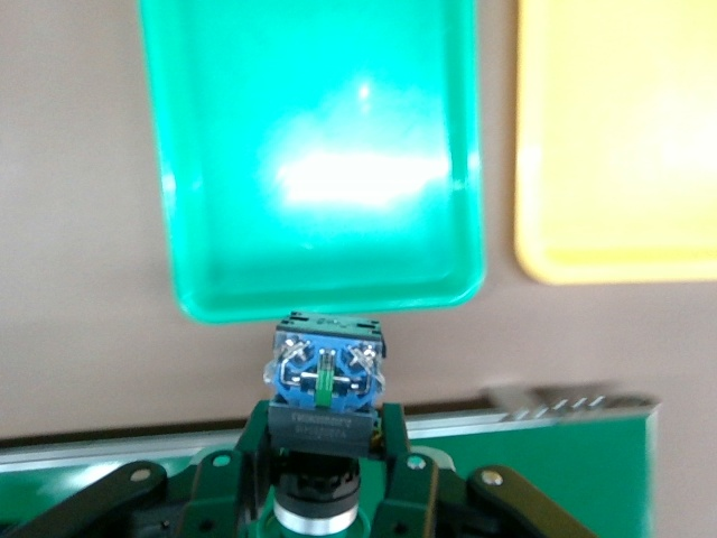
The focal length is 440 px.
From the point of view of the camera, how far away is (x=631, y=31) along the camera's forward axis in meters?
0.352

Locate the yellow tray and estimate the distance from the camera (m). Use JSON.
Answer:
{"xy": [627, 146], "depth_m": 0.364}

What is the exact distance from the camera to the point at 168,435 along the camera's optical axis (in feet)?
1.288

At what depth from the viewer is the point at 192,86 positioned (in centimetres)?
35.3

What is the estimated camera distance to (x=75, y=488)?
32.4 centimetres

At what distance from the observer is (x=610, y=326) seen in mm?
386

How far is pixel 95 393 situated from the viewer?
387 millimetres

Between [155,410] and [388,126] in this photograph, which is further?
[155,410]

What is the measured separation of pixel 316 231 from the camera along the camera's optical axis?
0.370 m

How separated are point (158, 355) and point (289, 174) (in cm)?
19.8

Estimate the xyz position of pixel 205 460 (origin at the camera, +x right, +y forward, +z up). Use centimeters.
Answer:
(-4.2, 11.7, -5.1)

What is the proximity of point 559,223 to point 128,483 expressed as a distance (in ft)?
1.193

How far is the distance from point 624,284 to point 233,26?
1.304ft

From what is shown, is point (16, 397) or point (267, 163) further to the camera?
point (16, 397)

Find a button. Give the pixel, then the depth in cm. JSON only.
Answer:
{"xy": [325, 387], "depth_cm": 13.8}

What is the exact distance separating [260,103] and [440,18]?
162mm

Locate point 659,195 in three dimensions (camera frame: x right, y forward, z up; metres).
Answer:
(0.257, 0.370, 0.065)

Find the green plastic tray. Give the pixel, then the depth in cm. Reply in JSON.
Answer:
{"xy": [203, 168], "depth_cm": 36.2}

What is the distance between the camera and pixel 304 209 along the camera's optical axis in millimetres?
367

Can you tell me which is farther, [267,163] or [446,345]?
[446,345]
